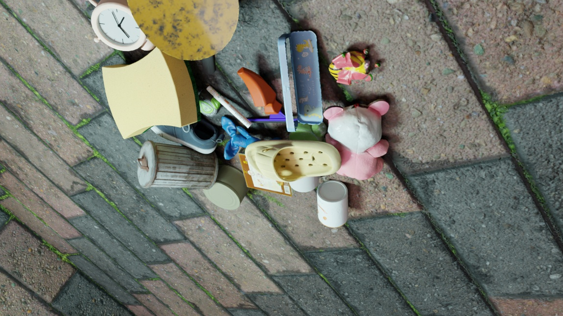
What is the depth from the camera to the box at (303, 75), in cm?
93.9
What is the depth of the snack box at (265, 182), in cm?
125.0
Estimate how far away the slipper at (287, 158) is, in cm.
105.4
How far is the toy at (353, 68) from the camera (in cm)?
90.7
